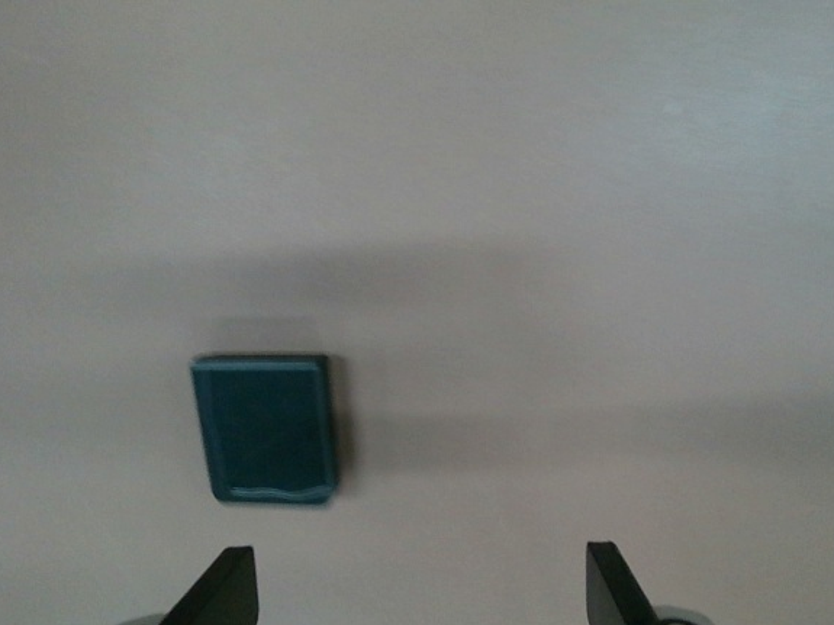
[INFO] gripper line-up move for the phone at (264, 427): 9 cm to the left; 1 cm up.
[INFO] the phone at (264, 427) range from camera: 29 cm.
